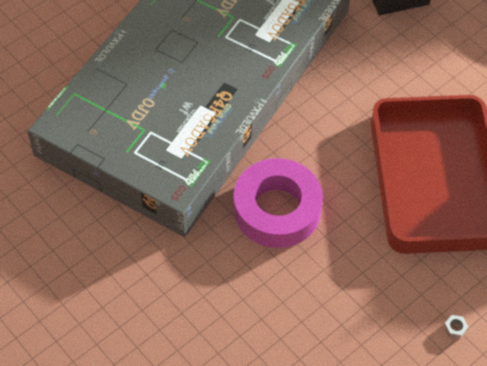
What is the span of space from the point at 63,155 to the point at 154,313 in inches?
5.01

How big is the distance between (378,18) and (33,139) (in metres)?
0.283

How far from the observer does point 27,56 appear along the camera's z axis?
2.710 ft

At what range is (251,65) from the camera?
783mm

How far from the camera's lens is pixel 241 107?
2.507 ft

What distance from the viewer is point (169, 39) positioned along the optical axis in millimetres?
795

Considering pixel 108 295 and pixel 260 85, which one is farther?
pixel 260 85

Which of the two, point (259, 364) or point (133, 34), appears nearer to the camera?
point (259, 364)

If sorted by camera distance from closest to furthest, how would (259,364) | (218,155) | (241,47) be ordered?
(259,364) < (218,155) < (241,47)

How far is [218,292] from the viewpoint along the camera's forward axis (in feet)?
2.375

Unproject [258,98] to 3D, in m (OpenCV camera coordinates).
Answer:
(0.010, -0.059, 0.768)

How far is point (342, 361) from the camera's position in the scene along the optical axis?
70.0 centimetres

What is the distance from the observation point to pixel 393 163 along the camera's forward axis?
2.546ft

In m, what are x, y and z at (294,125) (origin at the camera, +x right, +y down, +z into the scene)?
(0.037, -0.042, 0.796)

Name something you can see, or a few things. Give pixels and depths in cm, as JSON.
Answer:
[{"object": "tray", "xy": [432, 171], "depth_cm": 77.3}, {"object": "nut", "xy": [459, 322], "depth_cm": 71.1}]

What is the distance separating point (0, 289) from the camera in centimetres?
72.3

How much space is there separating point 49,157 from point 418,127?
264 millimetres

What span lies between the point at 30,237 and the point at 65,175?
0.053 m
